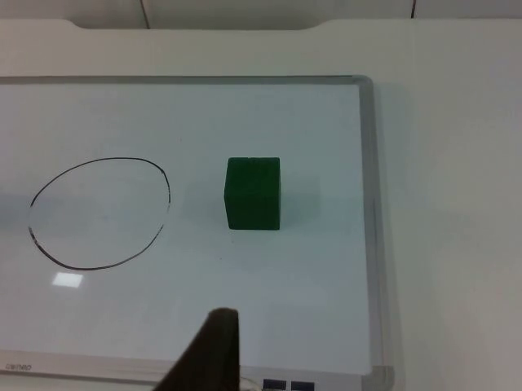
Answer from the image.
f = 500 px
<question>Give the position of the black hand-drawn circle in the camera frame (x right, y down, z forward), in millimetres.</question>
<answer>[-204, 40, 474]</answer>
